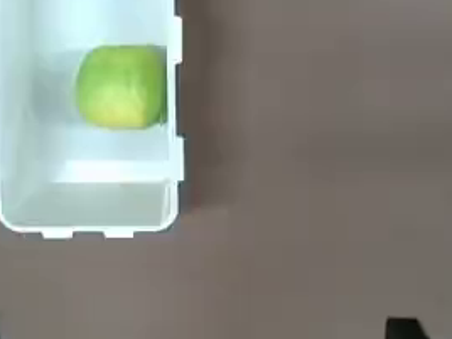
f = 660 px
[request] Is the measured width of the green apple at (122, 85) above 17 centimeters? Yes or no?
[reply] no
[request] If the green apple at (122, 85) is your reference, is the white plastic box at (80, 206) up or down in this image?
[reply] down
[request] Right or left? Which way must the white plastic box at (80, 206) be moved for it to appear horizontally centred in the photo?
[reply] right
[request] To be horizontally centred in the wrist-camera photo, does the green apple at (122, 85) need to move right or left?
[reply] right
